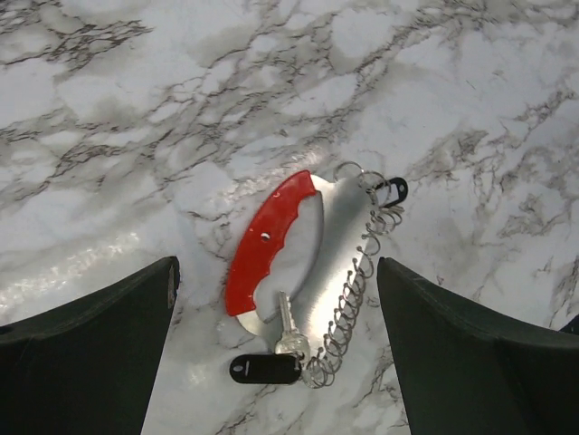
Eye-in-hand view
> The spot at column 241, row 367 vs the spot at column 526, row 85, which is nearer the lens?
The spot at column 241, row 367
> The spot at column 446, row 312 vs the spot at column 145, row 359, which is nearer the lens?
The spot at column 446, row 312
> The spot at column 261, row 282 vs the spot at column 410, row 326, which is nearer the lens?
The spot at column 410, row 326
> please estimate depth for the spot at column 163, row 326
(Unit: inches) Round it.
5in
